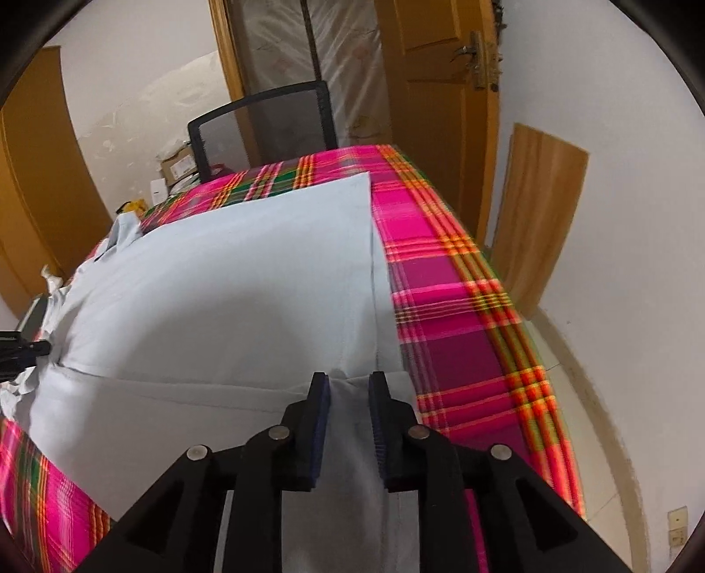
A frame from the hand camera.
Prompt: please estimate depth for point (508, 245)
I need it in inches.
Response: Around 35.3 in.

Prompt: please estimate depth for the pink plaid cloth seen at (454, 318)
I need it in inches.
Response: Around 6.3 in.

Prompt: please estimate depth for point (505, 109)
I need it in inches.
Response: Around 24.5 in.

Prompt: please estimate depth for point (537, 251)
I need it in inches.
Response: Around 30.0 in.

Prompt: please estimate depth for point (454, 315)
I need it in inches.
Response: Around 6.4 in.

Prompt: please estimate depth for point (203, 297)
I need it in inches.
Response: Around 7.9 in.

